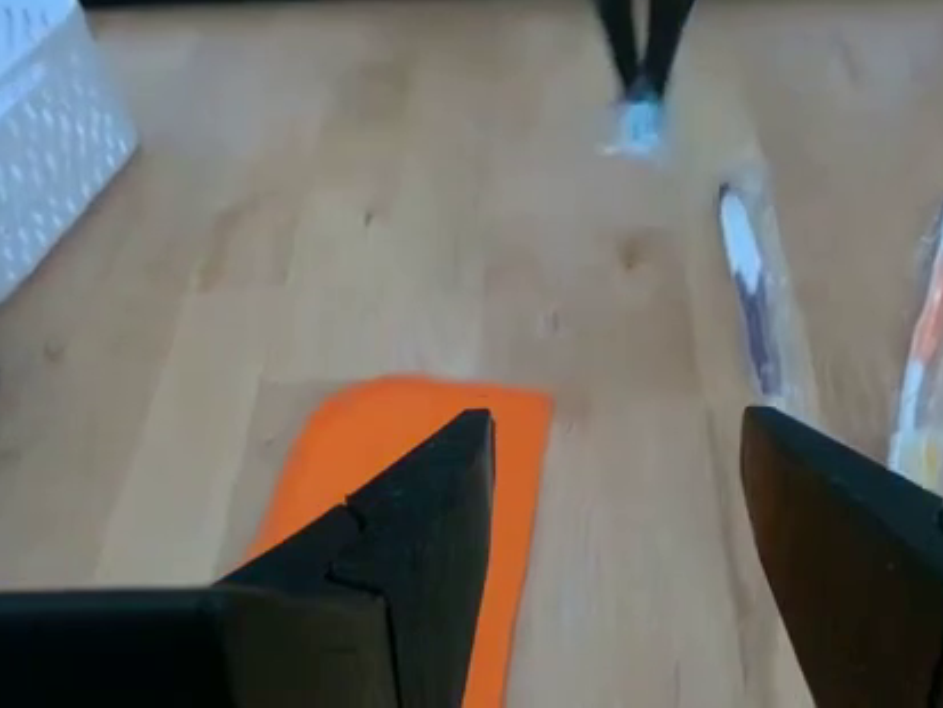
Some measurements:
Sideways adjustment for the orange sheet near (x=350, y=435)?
Left by 8.9 cm.
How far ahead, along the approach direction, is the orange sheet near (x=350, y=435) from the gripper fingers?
16.4 cm.
